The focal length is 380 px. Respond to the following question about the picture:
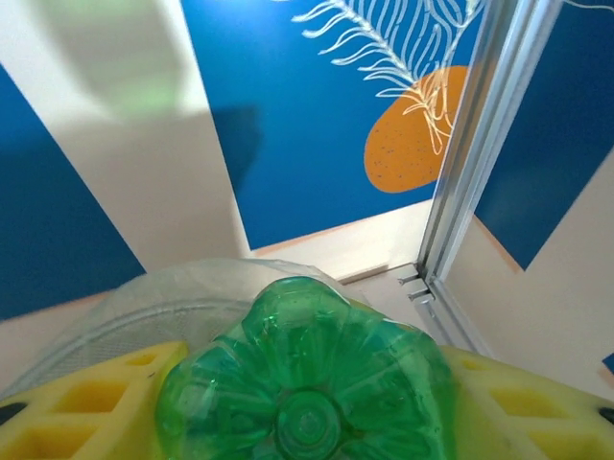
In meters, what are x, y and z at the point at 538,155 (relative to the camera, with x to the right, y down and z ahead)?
(0.227, -0.072, 0.363)

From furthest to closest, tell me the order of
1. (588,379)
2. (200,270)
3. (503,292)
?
(503,292), (588,379), (200,270)

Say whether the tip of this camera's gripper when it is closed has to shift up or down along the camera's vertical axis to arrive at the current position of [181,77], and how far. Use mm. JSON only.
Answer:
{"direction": "up", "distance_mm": 151}

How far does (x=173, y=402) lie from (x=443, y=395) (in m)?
0.051

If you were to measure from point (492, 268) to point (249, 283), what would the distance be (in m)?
0.369

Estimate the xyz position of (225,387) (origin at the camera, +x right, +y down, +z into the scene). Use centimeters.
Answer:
(-1.4, 2.9, 6.8)

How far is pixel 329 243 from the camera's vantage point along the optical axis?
19.91 inches

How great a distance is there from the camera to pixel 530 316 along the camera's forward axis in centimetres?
43.8

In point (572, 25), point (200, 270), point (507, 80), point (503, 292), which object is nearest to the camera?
point (200, 270)

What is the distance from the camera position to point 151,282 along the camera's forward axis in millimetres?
246

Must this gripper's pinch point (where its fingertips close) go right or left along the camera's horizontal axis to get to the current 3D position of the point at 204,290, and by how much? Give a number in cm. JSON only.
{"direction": "left", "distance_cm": 6.6}

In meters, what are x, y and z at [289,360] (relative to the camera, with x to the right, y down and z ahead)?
(-0.003, 0.025, 0.071)

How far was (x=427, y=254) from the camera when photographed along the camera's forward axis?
57.0 centimetres

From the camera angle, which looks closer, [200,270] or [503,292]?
[200,270]

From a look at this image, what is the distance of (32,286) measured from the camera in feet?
1.306

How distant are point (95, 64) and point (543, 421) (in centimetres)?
31.3

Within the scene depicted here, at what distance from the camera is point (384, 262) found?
0.583m

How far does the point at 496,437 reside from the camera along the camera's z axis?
0.207 feet

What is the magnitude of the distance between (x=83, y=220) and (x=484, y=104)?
40.5cm

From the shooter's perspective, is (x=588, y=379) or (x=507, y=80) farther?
(x=588, y=379)

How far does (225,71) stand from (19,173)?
18.8 cm

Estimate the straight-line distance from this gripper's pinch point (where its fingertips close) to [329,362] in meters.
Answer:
0.024

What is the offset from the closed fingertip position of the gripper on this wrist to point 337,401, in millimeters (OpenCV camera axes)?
(5, -2, -24)

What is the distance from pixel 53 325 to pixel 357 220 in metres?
0.397

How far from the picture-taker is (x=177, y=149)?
332mm

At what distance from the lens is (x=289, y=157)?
1.239ft

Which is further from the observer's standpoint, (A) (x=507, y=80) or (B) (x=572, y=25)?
(A) (x=507, y=80)
